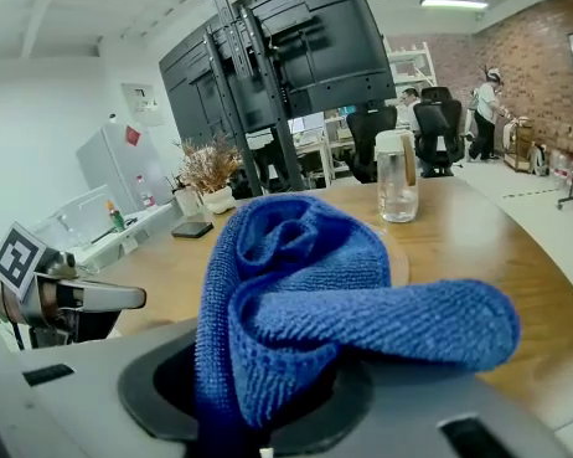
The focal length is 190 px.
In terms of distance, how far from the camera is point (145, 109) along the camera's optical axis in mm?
1592

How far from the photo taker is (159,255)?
1.469 ft

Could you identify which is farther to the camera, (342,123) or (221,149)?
(342,123)

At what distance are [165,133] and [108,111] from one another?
762 millimetres

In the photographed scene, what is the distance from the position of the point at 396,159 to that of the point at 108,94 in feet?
8.282

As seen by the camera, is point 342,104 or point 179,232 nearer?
point 179,232

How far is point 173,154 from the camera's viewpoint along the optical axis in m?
2.031

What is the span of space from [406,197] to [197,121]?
42.96 inches

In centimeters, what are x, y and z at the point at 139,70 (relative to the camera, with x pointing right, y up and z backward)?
(-171.2, 197.5, -141.4)

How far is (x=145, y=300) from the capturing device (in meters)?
0.186

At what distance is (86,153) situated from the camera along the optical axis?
3.248ft

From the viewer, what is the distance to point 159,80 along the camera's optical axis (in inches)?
67.06

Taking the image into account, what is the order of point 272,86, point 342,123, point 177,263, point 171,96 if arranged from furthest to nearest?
point 342,123 > point 171,96 > point 272,86 > point 177,263

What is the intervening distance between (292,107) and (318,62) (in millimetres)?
216

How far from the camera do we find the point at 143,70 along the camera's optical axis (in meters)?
1.456

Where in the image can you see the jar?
[398,176]

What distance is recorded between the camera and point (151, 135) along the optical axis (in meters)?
1.717

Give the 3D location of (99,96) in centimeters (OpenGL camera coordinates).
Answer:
(-182.6, 137.0, -106.4)

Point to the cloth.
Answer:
[305, 279]
